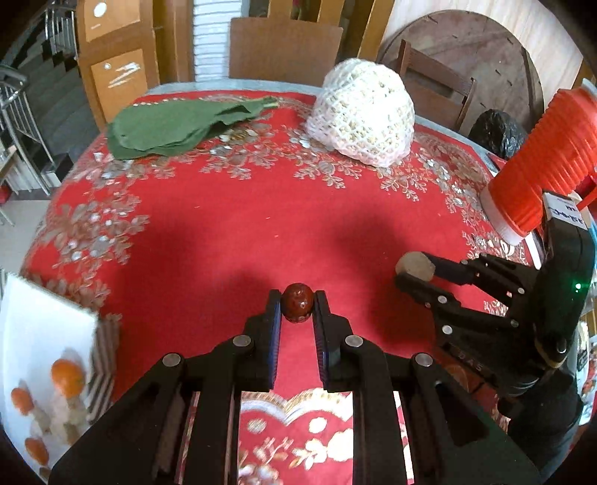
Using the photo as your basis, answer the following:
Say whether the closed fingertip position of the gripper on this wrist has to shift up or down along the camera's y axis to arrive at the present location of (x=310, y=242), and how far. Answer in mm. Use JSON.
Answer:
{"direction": "up", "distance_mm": 36}

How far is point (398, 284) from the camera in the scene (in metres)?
0.181

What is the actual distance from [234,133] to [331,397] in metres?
0.317

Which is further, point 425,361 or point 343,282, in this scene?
point 343,282

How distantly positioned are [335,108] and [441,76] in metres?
0.797

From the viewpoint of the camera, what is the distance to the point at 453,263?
166 millimetres

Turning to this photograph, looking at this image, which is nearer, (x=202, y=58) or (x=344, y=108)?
(x=344, y=108)

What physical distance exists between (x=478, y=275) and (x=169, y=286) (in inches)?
10.46

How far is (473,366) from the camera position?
0.296 ft

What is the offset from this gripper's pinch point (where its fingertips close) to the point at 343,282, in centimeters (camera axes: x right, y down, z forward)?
(4.1, -0.1, 6.4)

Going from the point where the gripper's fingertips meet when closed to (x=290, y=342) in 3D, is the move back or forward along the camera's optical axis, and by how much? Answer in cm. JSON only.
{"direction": "forward", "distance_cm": 3.2}

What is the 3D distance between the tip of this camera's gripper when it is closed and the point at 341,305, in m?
0.068

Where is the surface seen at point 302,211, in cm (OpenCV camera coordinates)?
(0.7, -3.2, 22.7)

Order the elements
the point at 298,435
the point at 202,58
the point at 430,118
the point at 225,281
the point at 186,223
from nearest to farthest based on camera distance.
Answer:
the point at 298,435, the point at 225,281, the point at 186,223, the point at 202,58, the point at 430,118

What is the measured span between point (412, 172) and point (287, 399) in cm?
32.5

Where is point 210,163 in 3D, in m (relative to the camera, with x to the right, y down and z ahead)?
(-0.099, -0.093, 0.243)

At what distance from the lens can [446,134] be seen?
0.430 metres

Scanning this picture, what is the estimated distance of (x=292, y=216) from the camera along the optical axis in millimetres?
221

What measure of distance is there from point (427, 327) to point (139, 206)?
1.029 feet

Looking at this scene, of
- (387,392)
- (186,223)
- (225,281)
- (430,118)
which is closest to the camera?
(387,392)

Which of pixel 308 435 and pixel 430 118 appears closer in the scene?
pixel 308 435

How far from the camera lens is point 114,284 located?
15.7cm

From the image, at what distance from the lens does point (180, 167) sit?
0.235 metres

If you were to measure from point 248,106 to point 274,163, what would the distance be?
4.50 inches

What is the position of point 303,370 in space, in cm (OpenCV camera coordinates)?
(0.6, 9.4, 15.3)

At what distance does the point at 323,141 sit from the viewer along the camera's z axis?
27.4 centimetres

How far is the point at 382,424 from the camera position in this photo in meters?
0.042
